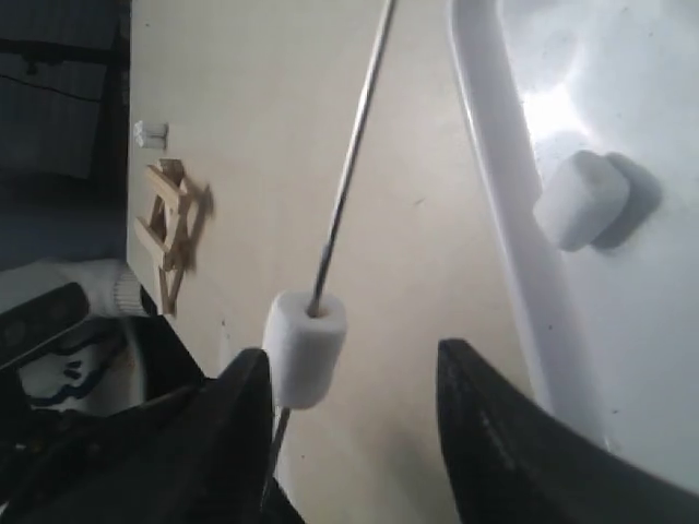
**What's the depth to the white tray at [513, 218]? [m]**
0.196 m

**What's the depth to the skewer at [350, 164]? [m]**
0.289 m

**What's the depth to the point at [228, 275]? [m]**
0.453 m

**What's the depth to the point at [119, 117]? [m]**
1.576 m

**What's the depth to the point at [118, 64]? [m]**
1.463 m

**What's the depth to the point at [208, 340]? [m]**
0.502 m

